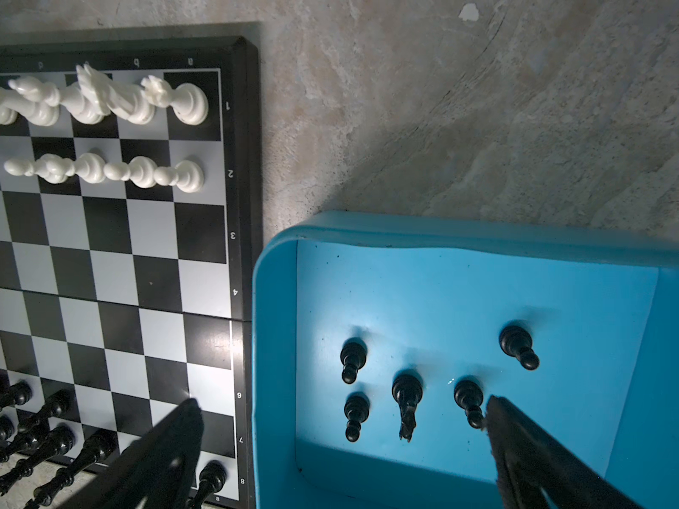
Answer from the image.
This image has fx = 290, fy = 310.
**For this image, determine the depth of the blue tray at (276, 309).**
14.2 centimetres

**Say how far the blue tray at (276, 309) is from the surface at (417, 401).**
9.2 centimetres

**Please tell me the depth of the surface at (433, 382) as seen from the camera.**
17.2 centimetres

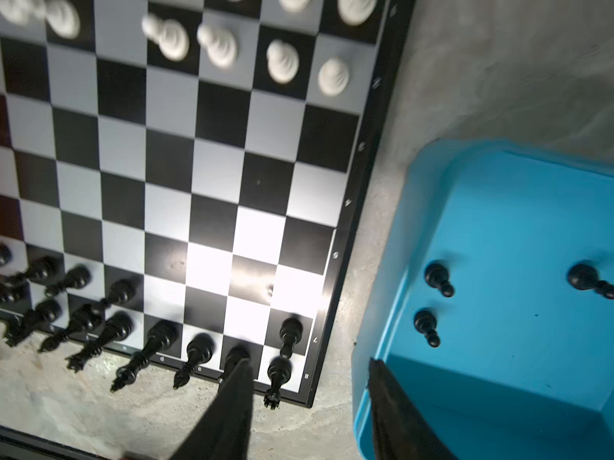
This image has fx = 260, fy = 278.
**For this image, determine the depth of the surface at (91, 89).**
15.8 centimetres

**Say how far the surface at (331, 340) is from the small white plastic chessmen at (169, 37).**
21.2 centimetres

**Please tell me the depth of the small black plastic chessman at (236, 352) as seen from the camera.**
19.8 centimetres

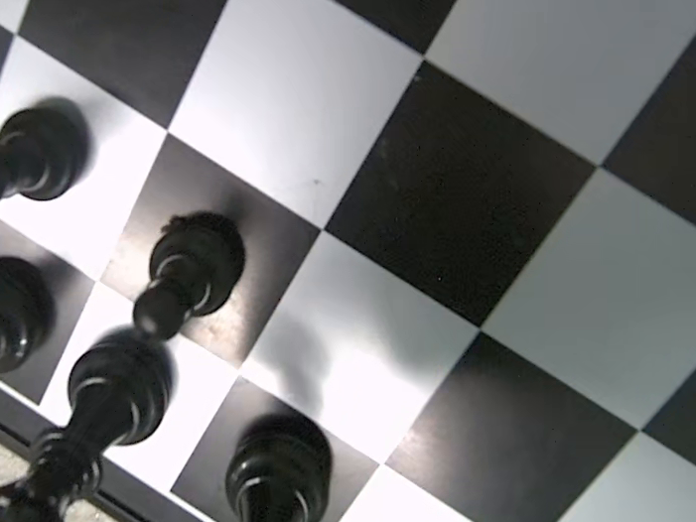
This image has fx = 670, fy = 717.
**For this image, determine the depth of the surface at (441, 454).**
13.0 centimetres

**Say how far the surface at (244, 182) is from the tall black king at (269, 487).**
5.1 centimetres

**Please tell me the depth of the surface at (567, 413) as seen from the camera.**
12.6 centimetres

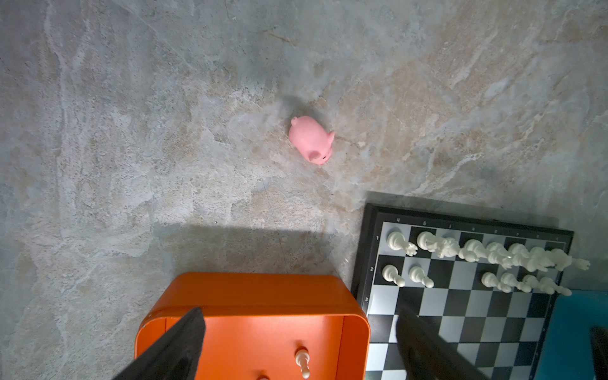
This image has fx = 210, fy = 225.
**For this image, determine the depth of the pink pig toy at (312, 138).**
18.7 centimetres

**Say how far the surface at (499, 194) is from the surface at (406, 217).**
13.9 centimetres

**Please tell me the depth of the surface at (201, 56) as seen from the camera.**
18.7 centimetres

